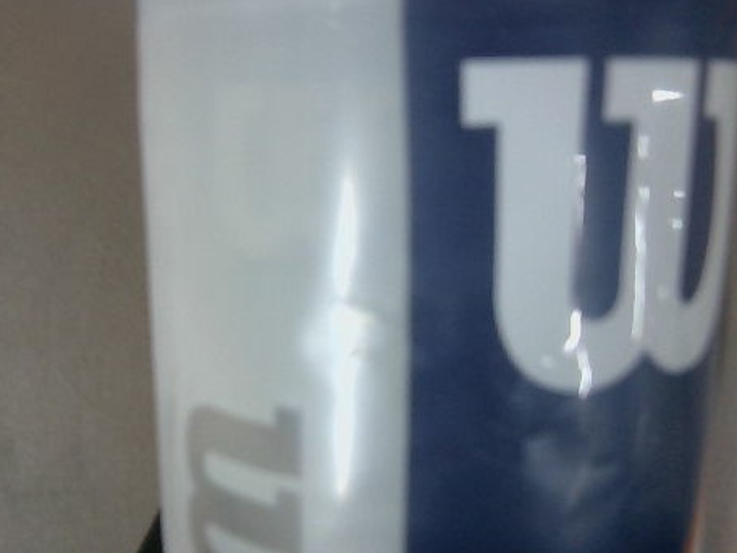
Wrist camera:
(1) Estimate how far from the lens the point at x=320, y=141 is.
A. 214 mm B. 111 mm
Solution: B
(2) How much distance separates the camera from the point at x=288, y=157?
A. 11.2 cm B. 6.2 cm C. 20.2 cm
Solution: A
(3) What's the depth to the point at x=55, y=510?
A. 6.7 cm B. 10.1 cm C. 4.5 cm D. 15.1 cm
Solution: D
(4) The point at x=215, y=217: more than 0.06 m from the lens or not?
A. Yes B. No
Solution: A
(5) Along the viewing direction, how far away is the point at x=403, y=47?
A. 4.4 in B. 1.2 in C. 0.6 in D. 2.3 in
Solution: A
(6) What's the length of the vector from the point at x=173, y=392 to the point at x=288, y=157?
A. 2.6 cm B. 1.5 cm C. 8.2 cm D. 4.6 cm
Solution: D
